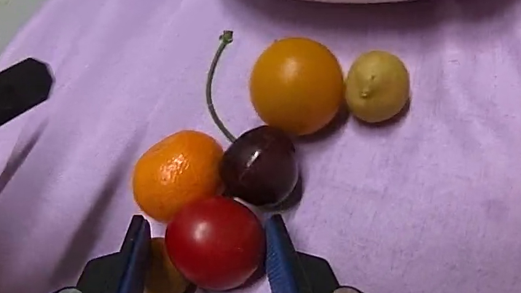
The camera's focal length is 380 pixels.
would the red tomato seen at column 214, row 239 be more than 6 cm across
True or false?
False.
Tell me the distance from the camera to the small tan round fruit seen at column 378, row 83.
11.8 cm.
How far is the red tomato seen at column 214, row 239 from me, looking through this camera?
10.7 cm.
